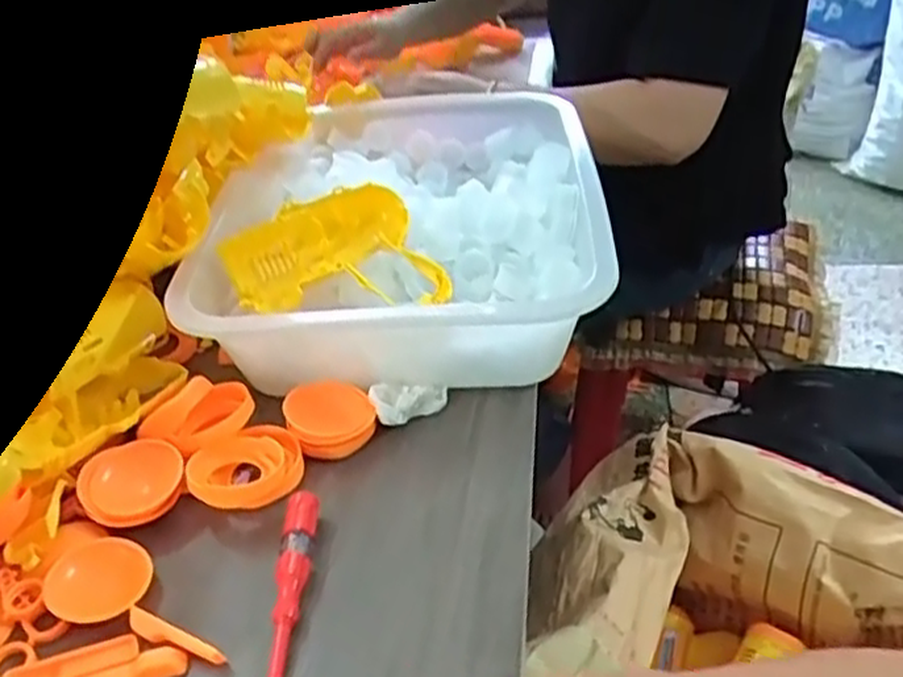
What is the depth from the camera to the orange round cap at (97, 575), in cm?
46.1
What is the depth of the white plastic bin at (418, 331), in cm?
68.3
